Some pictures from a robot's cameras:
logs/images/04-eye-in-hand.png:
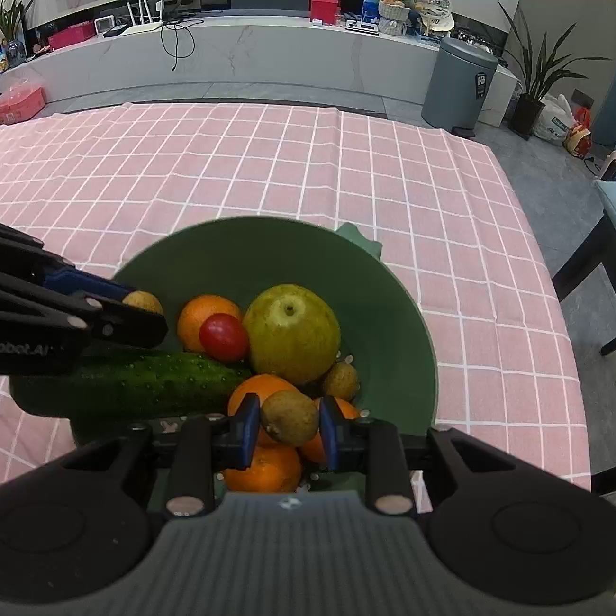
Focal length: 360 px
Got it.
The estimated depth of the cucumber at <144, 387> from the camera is 14.4 cm.
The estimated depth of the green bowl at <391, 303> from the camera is 18.9 cm.
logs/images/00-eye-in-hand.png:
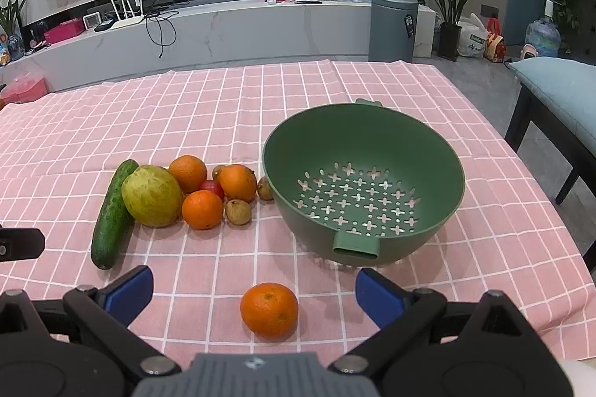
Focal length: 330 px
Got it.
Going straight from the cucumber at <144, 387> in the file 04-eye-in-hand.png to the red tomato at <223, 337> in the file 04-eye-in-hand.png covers 5.2 cm.
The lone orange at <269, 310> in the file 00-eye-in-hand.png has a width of 4.7 cm.
